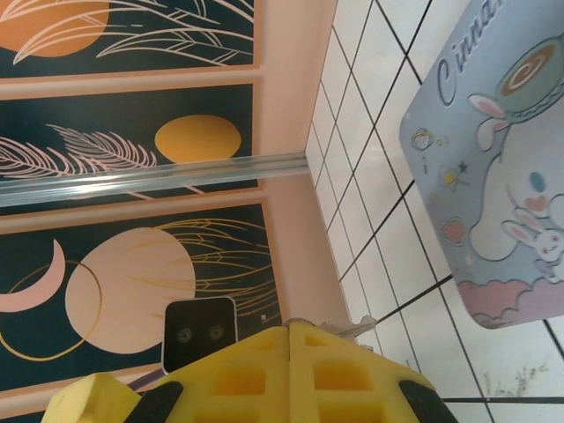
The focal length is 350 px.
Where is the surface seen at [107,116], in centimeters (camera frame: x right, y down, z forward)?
(-32.3, -18.2, 63.9)

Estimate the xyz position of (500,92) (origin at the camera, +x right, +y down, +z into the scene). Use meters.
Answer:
(0.089, -0.050, 0.140)

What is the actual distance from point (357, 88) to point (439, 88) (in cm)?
30.0

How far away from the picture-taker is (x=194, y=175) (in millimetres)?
807

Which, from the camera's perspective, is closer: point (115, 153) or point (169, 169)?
point (115, 153)

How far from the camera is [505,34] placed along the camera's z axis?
13.3 cm

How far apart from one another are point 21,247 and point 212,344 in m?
0.715

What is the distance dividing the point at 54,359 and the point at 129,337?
0.131 metres

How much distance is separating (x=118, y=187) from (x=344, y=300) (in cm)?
55.2

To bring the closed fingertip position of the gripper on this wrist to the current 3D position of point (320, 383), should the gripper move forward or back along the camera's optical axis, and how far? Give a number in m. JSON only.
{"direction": "back", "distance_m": 0.023}

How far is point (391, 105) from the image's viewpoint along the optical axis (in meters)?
0.375

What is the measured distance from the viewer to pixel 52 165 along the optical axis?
28.40 inches

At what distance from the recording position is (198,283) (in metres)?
0.710

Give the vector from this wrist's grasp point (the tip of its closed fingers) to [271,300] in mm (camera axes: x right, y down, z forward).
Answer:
(-22, 139, 609)

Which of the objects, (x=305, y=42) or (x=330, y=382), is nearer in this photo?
(x=330, y=382)

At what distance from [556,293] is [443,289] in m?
0.207

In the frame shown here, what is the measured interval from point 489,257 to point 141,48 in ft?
1.848

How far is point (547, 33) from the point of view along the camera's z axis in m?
0.118

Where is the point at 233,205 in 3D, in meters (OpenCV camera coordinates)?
(-0.109, -0.022, 0.800)

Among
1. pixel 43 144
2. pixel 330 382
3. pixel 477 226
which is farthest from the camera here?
pixel 43 144

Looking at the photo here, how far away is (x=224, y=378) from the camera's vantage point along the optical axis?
0.232 feet

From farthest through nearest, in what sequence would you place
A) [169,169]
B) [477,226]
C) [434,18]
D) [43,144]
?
[169,169] > [43,144] > [434,18] > [477,226]

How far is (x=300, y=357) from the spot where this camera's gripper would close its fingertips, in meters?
0.022

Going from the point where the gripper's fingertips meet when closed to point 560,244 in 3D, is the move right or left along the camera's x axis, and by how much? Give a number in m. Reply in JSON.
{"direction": "right", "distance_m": 0.098}

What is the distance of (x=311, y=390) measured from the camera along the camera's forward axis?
2.38 inches

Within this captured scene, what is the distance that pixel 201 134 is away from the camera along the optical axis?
2.383ft

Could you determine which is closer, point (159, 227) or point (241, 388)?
point (241, 388)
